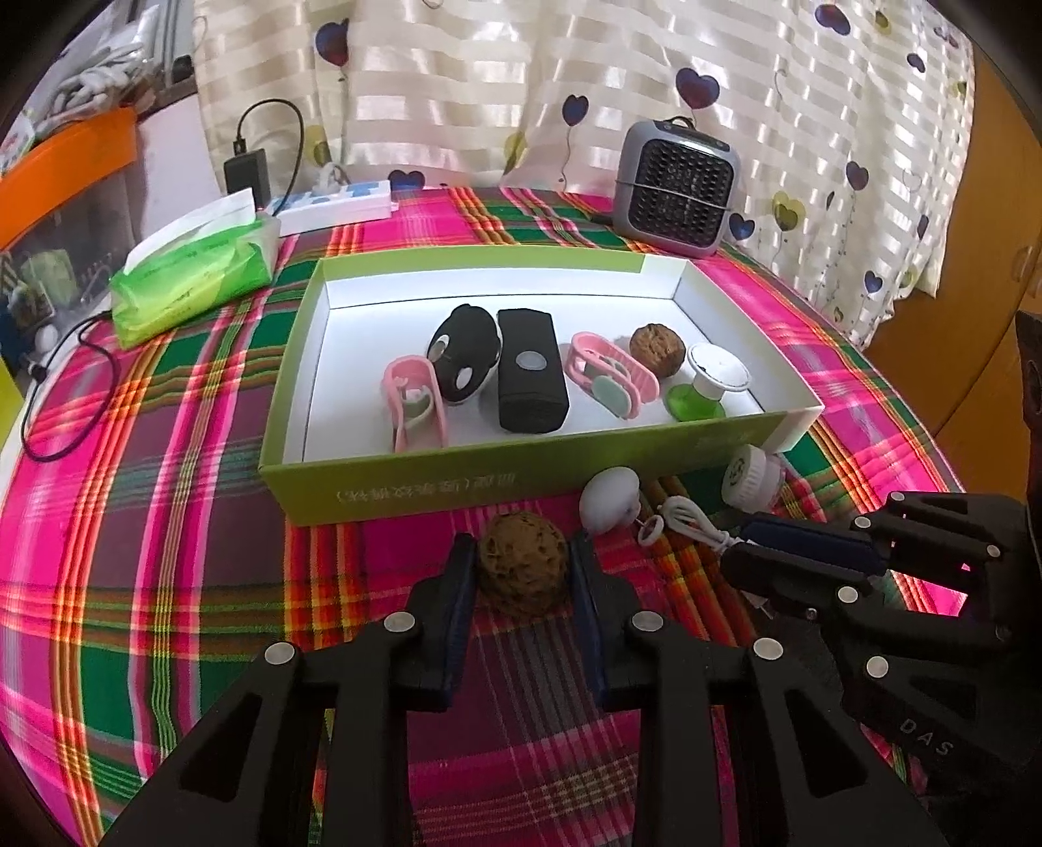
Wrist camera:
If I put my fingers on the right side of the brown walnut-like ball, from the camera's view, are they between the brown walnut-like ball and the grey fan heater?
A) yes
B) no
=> A) yes
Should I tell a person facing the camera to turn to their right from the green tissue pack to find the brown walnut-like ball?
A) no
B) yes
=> A) no
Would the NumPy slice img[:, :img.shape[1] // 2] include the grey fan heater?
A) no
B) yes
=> A) no
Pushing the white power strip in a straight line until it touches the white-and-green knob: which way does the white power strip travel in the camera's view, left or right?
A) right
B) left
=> A) right
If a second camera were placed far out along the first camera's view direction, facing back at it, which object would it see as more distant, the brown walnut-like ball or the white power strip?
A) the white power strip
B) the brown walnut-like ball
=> B) the brown walnut-like ball
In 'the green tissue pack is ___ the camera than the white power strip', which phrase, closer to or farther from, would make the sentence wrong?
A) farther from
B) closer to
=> A) farther from
